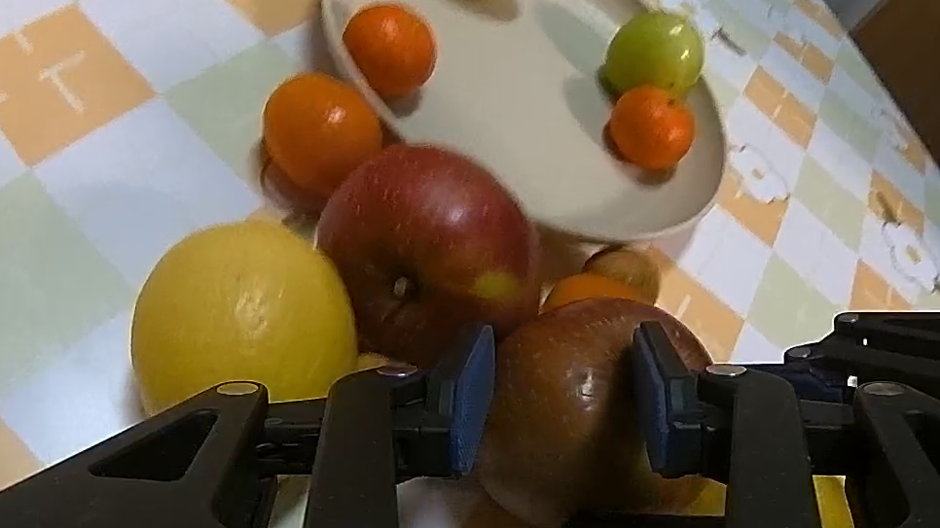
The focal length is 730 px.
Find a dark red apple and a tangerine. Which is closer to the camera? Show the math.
Dark red apple: pixel (562, 447), depth ≈ 14.8 cm
Tangerine: pixel (389, 39), depth ≈ 25.6 cm
Depths: 14.8 < 25.6
Closer: dark red apple
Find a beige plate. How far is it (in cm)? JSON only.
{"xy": [514, 96], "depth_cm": 31.5}
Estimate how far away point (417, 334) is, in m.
0.187
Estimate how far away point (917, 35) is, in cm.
86.4
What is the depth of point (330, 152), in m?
0.218
